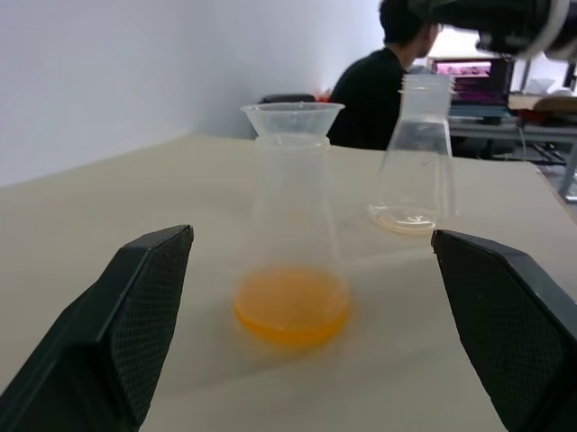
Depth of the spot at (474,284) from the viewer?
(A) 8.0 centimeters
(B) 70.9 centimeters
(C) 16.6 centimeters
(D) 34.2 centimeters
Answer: (A) 8.0 centimeters
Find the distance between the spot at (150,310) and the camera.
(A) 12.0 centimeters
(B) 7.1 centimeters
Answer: (B) 7.1 centimeters
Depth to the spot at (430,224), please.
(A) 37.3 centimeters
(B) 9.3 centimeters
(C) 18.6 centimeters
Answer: (A) 37.3 centimeters
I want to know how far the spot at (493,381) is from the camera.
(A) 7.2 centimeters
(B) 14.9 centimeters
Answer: (A) 7.2 centimeters
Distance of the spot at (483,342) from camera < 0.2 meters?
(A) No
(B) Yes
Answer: (B) Yes
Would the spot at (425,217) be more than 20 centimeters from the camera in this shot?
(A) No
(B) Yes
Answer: (B) Yes
